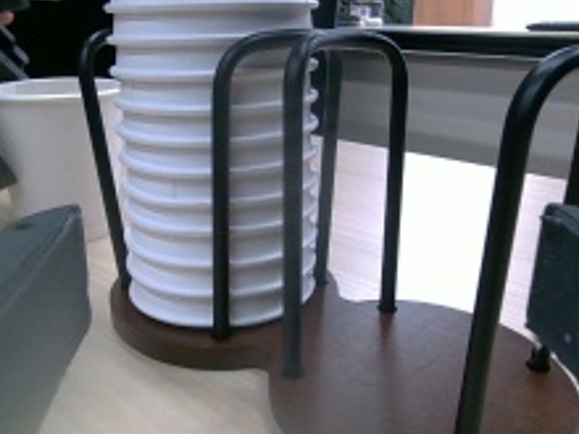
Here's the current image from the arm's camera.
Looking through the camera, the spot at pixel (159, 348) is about 0.228 m away.
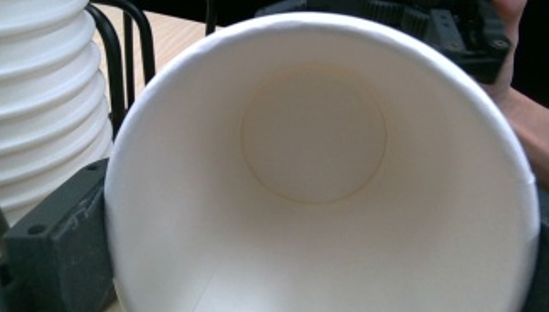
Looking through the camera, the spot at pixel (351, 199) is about 0.128 m away.
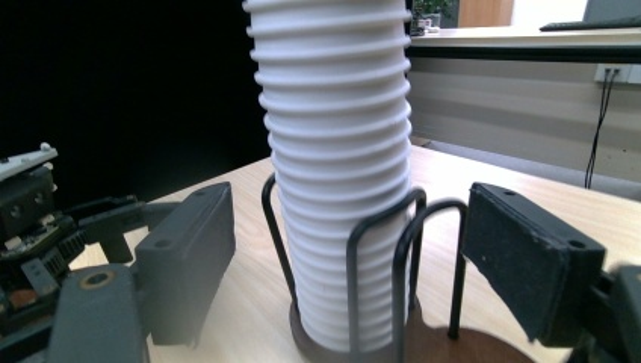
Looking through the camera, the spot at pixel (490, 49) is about 0.989 m away.
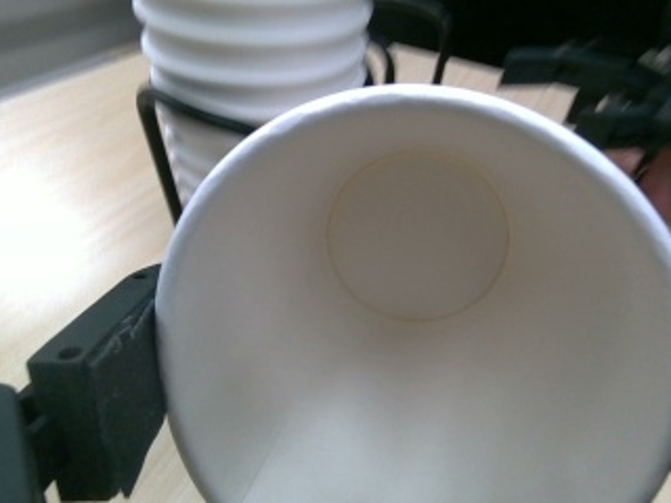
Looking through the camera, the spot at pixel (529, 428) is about 0.086 m away.
